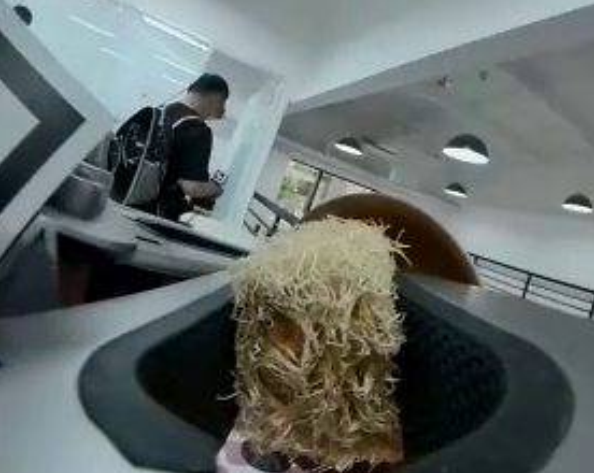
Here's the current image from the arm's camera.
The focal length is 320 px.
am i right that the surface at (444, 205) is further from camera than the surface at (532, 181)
yes
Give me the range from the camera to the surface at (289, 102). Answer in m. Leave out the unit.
3.65
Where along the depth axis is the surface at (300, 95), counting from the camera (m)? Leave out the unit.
3.43
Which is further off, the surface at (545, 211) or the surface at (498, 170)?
surface at (498, 170)
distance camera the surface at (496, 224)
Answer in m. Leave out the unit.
6.65
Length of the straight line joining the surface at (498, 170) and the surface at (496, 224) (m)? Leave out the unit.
1.24
